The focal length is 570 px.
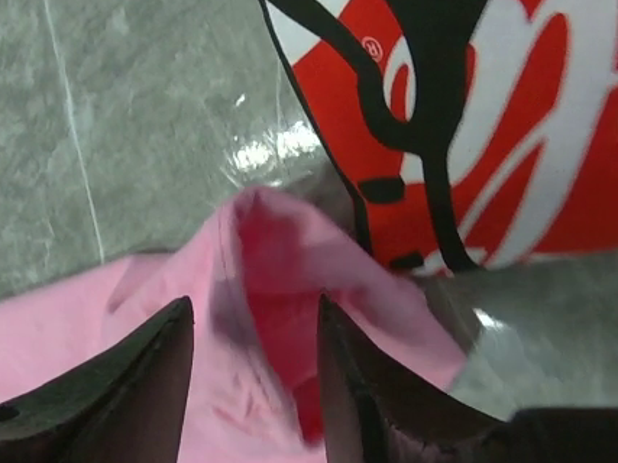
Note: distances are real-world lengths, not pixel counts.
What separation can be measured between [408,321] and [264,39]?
0.284ft

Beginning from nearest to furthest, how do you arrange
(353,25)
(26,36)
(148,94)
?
1. (353,25)
2. (148,94)
3. (26,36)

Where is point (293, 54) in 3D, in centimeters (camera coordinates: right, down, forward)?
(-0.4, -3.9, 12.7)

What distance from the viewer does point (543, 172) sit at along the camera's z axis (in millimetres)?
111

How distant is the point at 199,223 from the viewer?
19.3cm

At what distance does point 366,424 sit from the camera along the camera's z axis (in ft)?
0.238

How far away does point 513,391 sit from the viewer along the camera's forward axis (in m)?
0.153

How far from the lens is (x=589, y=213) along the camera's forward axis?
111 millimetres

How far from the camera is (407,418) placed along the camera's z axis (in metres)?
0.074

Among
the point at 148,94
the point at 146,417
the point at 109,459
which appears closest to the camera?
the point at 109,459

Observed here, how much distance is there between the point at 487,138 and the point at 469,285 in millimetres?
49

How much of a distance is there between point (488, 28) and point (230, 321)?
0.100 metres

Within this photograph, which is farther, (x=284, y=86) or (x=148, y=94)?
(x=148, y=94)

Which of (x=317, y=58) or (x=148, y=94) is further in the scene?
(x=148, y=94)

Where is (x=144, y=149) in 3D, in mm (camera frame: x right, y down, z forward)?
(-58, -28, 196)

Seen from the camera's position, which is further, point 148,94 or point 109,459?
point 148,94

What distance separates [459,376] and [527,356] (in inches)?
0.80

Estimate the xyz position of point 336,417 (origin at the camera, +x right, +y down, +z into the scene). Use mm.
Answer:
(5, 33, 102)

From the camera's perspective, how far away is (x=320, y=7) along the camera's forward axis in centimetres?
11.7

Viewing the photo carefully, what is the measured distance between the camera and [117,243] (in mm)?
219

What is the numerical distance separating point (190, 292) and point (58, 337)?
12.5cm

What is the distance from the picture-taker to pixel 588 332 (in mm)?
139

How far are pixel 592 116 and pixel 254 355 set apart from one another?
0.345ft
